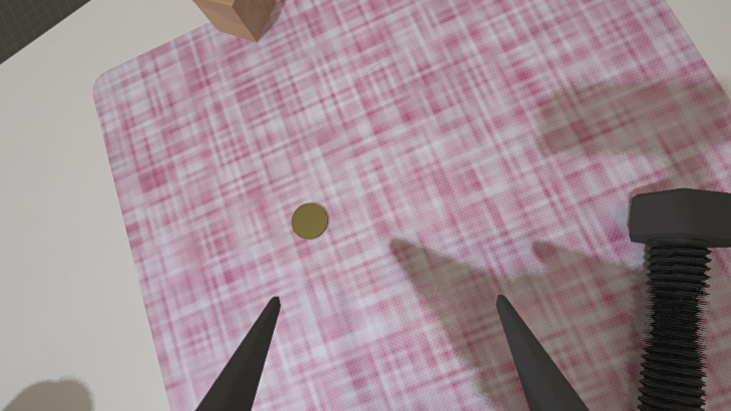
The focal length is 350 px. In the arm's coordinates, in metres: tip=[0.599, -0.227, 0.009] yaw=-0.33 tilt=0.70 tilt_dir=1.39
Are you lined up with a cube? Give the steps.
Cube: pixel (236, 9)
Spot straight below the gripper: (401, 293)
Gap right in the image ≈ -0.080 m
Gap up in the image ≈ 0.140 m
Image right, in the arm's axes = (cos(yaw), sin(yaw)) = (cos(-0.33), sin(-0.33)) = (0.946, -0.324)
Image up, in the arm's axes = (-sin(yaw), cos(yaw)) = (0.324, 0.946)
Move = gap right * image right + gap up * image up = -0.080 * (0.946, -0.324) + 0.140 * (0.324, 0.946) = (-0.030, 0.158) m
Goal = tip + move = (0.599, -0.227) + (-0.030, 0.158) = (0.569, -0.069) m
Distance to move = sqrt((-0.030)^2 + 0.158^2) = 0.161 m
Lined up (within 0.02 m)? 0.161 >= 0.02, so no
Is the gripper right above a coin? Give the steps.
Coin: pixel (309, 221)
Spot straight below the gripper: (401, 293)
Gap right in the image ≈ -0.046 m
Gap up in the image ≈ 0.036 m
Image right, in the arm's axes = (cos(yaw), sin(yaw)) = (cos(-0.33), sin(-0.33)) = (0.946, -0.324)
Image up, in the arm's axes = (-sin(yaw), cos(yaw)) = (0.324, 0.946)
Move = gap right * image right + gap up * image up = -0.046 * (0.946, -0.324) + 0.036 * (0.324, 0.946) = (-0.032, 0.049) m
Goal = tip + move = (0.599, -0.227) + (-0.032, 0.049) = (0.567, -0.178) m
Distance to move = sqrt((-0.032)^2 + 0.049^2) = 0.059 m
Lined up (within 0.02 m)? 0.059 >= 0.02, so no
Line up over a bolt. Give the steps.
Bolt: pixel (675, 309)
Spot straight below the gripper: (401, 293)
Gap right in the image ≈ 0.103 m
Gap up in the image ≈ -0.005 m
Image right, in the arm's axes = (cos(yaw), sin(yaw)) = (cos(-0.33), sin(-0.33)) = (0.946, -0.324)
Image up, in the arm's axes = (-sin(yaw), cos(yaw)) = (0.324, 0.946)
Move = gap right * image right + gap up * image up = 0.103 * (0.946, -0.324) + (-0.005) * (0.324, 0.946) = (0.096, -0.038) m
Goal = tip + move = (0.599, -0.227) + (0.096, -0.038) = (0.695, -0.265) m
Distance to move = sqrt(0.096^2 + (-0.038)^2) = 0.103 m
Lined up before moving (within 0.02 m)? 0.103 >= 0.02, so no
